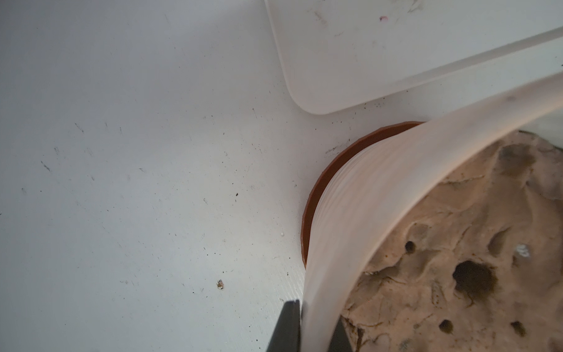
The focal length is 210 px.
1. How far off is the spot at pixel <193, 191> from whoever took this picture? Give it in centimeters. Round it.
23 centimeters
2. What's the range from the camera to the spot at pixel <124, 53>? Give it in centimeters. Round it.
22 centimeters
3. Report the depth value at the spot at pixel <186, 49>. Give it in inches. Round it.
8 inches
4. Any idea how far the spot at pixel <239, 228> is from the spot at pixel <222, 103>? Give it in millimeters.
123 millimeters
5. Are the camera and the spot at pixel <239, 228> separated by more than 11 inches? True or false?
false
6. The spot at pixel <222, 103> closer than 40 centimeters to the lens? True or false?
true
